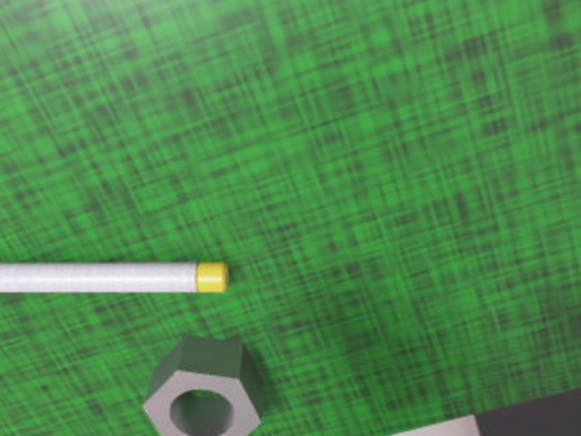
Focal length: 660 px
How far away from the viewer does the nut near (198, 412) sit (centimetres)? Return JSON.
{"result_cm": 26.4}
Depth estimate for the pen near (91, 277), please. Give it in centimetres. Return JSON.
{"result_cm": 23.2}
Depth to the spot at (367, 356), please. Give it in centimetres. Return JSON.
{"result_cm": 25.9}
